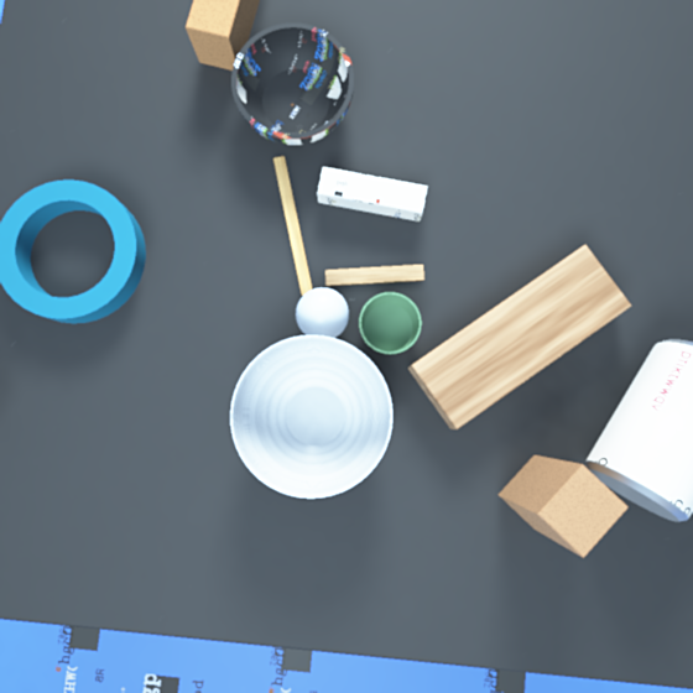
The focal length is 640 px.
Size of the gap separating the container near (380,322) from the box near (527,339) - 0.5 inches
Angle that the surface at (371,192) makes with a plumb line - 90 deg
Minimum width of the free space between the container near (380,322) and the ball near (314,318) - 0.3 inches
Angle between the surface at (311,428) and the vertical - 90 deg
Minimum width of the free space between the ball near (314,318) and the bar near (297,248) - 0.3 inches
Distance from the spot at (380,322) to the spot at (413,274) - 1.8 inches
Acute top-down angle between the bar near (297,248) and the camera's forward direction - 12 deg
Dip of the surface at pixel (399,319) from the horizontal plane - 0 deg
